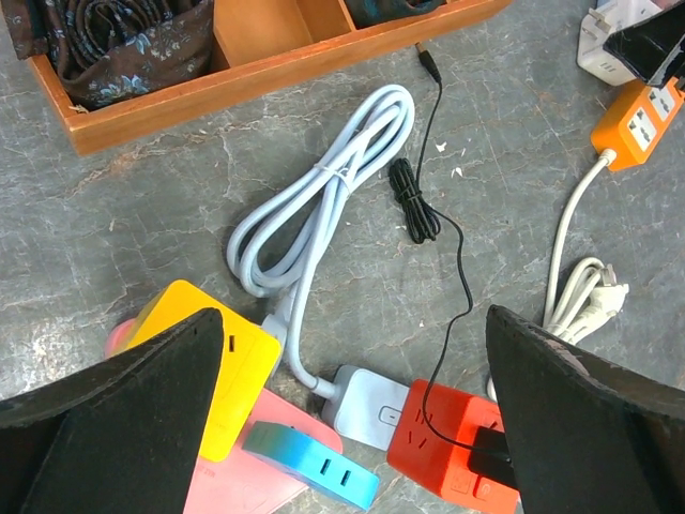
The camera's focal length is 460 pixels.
Please tell me whether the spot at pixel (326, 307) or the spot at pixel (681, 441) is farther from the camera.
The spot at pixel (326, 307)

Please tell me whether the spot at pixel (557, 481) or the spot at pixel (618, 66) is farther from the camera.
The spot at pixel (618, 66)

Please tell me whether the spot at pixel (189, 304) or the spot at pixel (569, 428) is farther from the camera.
The spot at pixel (189, 304)

If I'm looking through this camera, how far away is the spot at pixel (351, 65) (millimeters)? No need to be exact.
Approximately 340 millimeters

Not the pixel distance, the real one: how far is the spot at pixel (351, 65) from the spot at pixel (681, 441) (millimeters)? No need to be exact.
Approximately 329 millimeters

Could you work out the distance between the spot at pixel (557, 481) and the spot at pixel (618, 66) (millimeters)? No need to be exact.
Approximately 470 millimeters

